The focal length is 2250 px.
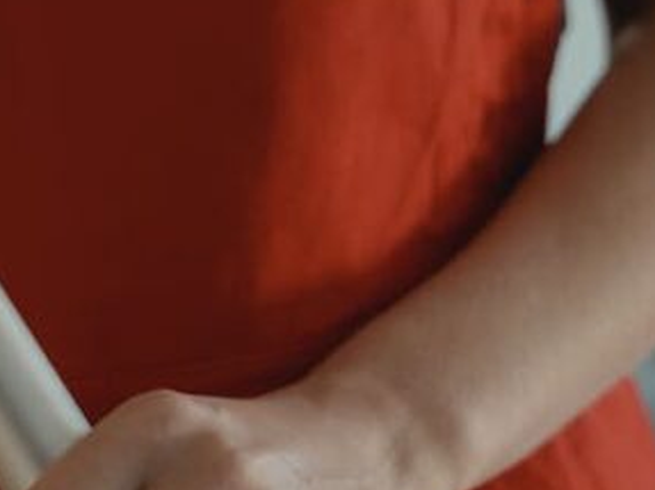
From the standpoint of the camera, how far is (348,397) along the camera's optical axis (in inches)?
23.8

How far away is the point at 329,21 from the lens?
24.7 inches

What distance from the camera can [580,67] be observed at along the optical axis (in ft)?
8.17

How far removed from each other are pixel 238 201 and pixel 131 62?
0.05 m

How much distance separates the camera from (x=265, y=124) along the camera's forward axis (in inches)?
24.5

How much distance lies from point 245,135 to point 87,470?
0.13 m

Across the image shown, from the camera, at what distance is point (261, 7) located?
0.62 meters

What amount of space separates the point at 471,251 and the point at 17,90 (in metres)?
0.14

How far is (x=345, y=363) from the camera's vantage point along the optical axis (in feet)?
2.03

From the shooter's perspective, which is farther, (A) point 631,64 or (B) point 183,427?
(A) point 631,64

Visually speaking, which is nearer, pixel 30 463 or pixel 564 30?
pixel 30 463

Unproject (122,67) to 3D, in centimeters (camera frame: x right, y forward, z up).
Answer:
(-6, 61, 5)

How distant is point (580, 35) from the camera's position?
8.38ft

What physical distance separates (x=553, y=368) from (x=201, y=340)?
4.0 inches

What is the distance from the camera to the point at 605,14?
78cm

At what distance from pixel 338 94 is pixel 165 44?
53 mm

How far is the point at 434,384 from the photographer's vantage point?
62 centimetres

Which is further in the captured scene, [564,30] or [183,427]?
[564,30]

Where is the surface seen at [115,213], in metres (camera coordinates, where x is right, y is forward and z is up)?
(-0.06, 0.62, 0.01)

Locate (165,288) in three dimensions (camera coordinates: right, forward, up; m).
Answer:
(-0.04, 0.62, -0.01)

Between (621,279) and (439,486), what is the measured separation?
0.33 ft
